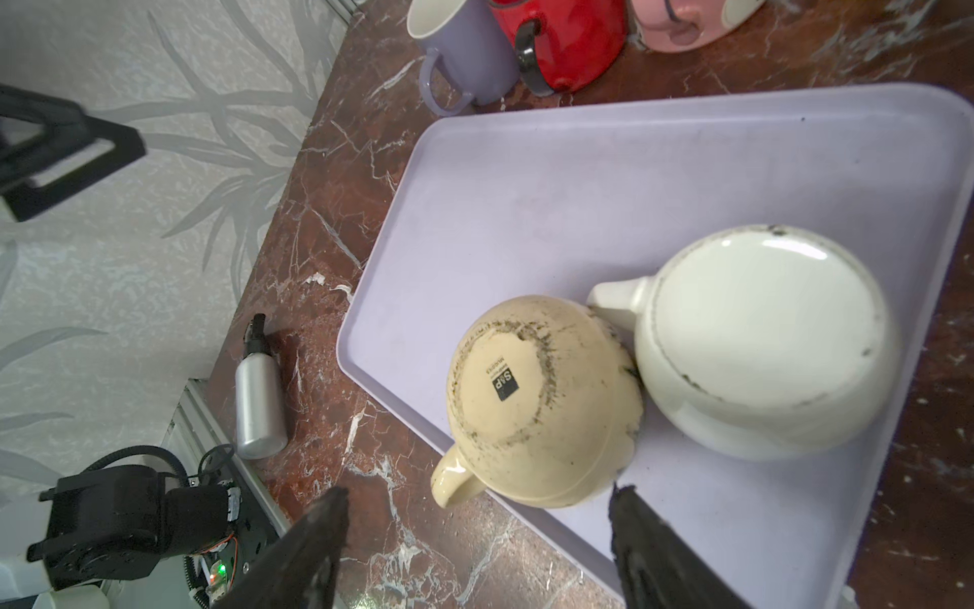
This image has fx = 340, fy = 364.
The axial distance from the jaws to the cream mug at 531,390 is 2.1 in.
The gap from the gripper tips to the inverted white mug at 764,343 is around 3.6 in.
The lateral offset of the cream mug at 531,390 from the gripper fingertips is 1.0 in to the right.
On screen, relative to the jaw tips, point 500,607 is lower.
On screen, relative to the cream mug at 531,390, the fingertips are lower.
